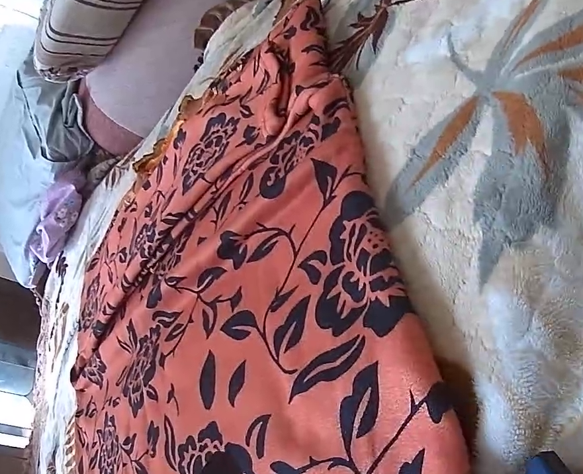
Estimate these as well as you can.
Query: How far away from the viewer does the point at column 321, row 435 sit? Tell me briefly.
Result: Somewhere near 0.150 meters.
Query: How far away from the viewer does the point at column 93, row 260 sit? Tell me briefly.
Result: Somewhere near 0.567 meters.
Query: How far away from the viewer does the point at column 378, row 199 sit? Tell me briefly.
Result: Somewhere near 0.188 meters.
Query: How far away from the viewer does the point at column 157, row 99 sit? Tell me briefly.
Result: Somewhere near 0.699 meters.
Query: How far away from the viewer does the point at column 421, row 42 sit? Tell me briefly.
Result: Somewhere near 0.224 meters.
